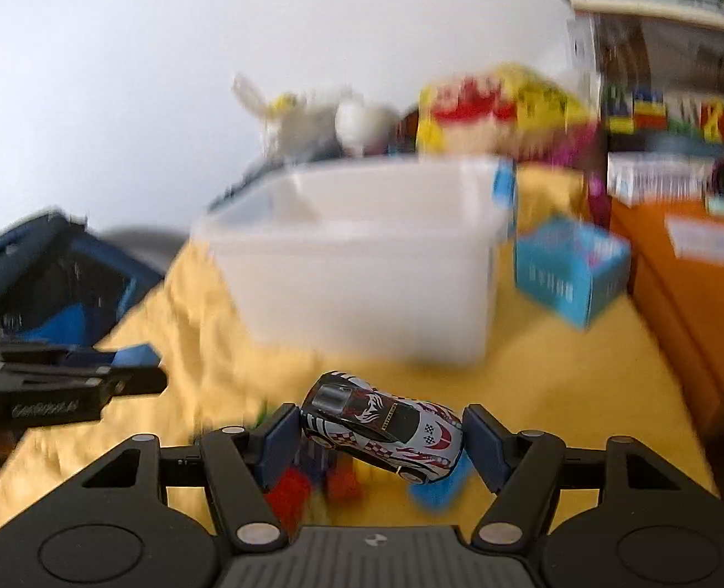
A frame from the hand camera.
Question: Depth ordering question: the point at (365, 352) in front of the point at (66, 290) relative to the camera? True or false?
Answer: True.

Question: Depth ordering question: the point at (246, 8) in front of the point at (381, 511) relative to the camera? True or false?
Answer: False.

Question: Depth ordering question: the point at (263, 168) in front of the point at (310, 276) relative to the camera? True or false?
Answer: False.

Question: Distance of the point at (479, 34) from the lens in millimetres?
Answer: Approx. 610 millimeters.

